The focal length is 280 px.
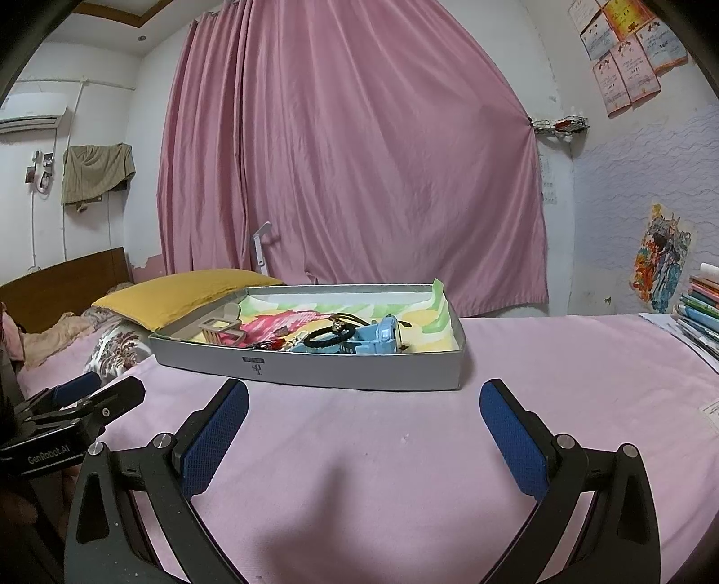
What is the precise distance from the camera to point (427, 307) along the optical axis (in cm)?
40.8

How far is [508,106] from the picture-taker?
3.269ft

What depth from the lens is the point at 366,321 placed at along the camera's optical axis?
0.38 metres

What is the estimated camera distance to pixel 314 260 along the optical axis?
150.3 cm

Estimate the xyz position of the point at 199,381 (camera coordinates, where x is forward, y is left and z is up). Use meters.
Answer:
(0.241, 0.166, -0.081)

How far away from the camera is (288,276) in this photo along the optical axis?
5.069ft

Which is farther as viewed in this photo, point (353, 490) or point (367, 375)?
point (367, 375)

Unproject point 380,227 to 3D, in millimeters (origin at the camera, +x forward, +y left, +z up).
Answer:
(1345, -97, 380)

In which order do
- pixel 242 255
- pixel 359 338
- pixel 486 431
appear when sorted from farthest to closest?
pixel 242 255 → pixel 359 338 → pixel 486 431

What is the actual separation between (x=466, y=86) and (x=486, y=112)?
17.7 cm

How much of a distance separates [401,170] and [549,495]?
4.537 ft

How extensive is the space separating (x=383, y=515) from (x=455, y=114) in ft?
4.88

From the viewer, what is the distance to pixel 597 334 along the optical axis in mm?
269

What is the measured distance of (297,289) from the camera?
1.581 feet

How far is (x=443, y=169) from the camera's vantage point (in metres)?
1.18

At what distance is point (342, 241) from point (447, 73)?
43.28 inches

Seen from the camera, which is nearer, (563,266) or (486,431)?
(486,431)

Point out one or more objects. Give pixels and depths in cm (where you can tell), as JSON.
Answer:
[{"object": "pink cover", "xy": [359, 449], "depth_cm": 16.2}, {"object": "black hair tie", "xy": [330, 337]}, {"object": "blue clip", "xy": [372, 338]}, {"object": "grey shallow box", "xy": [314, 370], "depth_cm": 22.5}]
